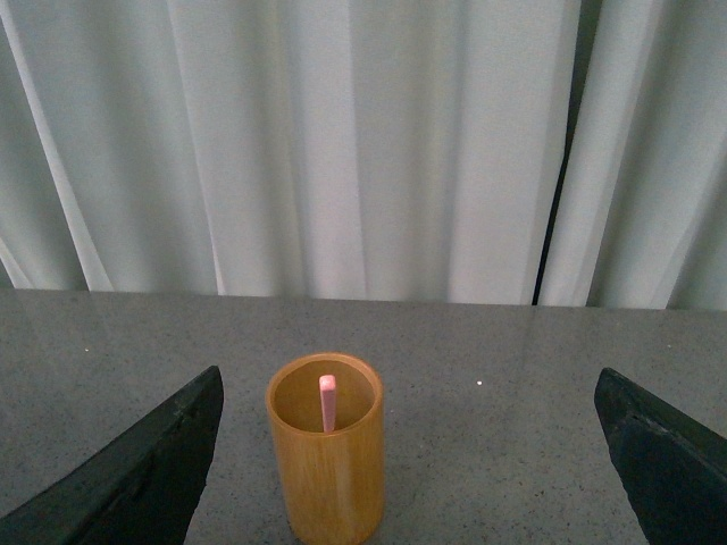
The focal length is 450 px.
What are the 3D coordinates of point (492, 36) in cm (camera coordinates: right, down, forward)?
(13.2, -24.9, 46.3)

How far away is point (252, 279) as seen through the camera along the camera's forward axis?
0.651 meters

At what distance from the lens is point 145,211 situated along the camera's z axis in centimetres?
62.4

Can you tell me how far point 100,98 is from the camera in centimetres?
53.7

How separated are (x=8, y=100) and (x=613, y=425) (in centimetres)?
72.8

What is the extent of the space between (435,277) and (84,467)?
60.0cm

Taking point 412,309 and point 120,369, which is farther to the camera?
point 412,309

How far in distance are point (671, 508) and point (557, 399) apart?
1.406ft

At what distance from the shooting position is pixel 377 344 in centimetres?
55.5

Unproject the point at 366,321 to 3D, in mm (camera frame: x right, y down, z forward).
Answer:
(3, 58, 597)

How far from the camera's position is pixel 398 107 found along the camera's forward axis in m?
0.514

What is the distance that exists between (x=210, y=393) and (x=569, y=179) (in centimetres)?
55.7

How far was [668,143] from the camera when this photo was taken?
52.4 cm

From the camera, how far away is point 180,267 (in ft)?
2.235

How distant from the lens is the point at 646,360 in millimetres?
522

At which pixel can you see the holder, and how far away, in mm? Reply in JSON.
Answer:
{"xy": [325, 453], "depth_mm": 281}

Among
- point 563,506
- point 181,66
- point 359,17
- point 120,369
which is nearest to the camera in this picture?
point 563,506
